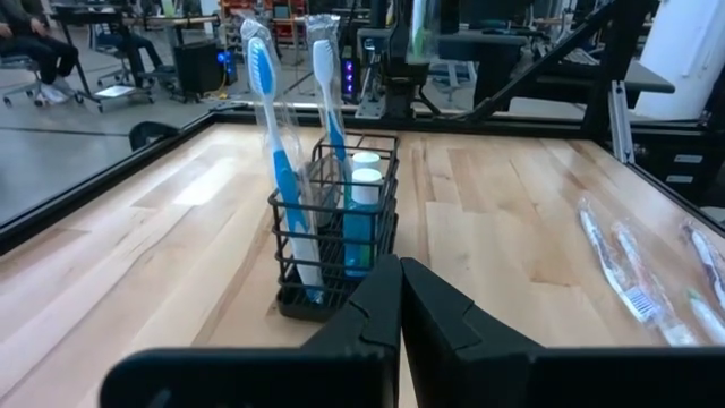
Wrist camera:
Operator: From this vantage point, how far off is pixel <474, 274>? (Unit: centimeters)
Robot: Estimated at 35.2 centimeters.
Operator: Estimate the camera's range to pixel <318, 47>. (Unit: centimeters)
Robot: Depth: 25.6 centimeters.
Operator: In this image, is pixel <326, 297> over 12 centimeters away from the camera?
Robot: yes
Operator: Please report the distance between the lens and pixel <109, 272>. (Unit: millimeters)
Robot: It's about 301 millimeters away.
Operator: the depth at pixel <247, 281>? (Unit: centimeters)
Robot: Somewhere near 31.2 centimeters.
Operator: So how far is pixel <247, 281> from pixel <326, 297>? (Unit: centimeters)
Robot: 8.0 centimeters or so.
